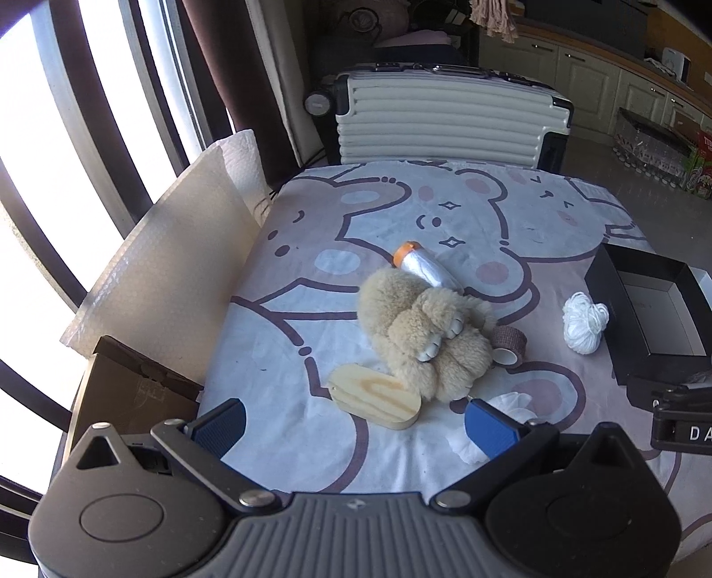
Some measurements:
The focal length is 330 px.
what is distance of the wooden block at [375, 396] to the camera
The wooden block at [375, 396] sits about 31.0 cm away.
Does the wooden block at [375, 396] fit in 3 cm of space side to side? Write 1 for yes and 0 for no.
0
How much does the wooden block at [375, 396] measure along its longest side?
About 9.4 cm, I think.
